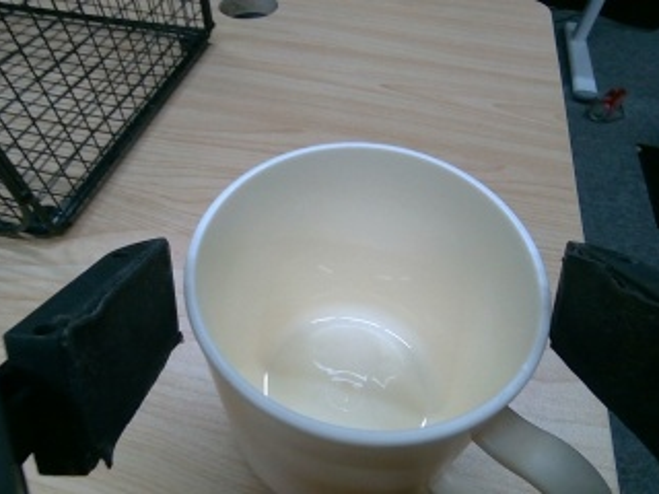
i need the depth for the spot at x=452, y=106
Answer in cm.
29.6
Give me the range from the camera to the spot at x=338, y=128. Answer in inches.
10.9
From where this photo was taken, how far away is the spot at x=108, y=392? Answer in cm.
6.8
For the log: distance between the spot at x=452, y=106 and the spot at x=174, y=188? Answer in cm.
18.4
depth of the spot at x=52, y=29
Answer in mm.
337
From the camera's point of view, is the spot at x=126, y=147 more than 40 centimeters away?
no
